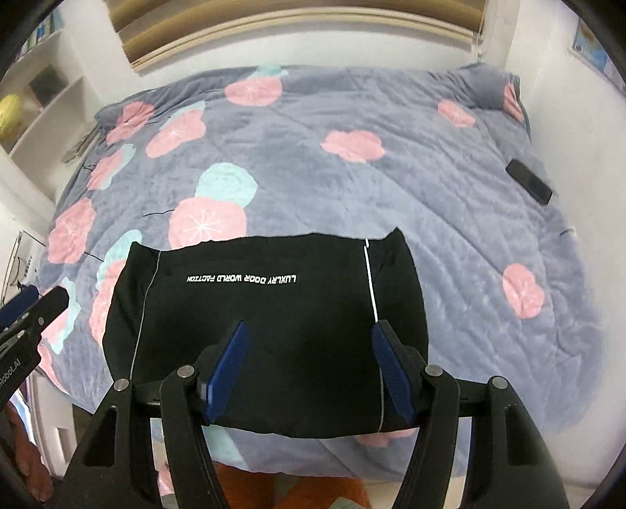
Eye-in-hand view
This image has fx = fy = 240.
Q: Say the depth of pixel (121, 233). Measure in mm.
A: 472 millimeters
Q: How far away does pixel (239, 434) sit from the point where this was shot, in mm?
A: 280 millimeters
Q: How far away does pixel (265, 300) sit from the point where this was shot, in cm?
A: 31.5 centimeters
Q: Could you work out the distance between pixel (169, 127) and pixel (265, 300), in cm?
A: 71.5 centimeters
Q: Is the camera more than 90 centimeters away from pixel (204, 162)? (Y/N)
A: N
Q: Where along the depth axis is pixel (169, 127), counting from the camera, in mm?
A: 618 millimeters
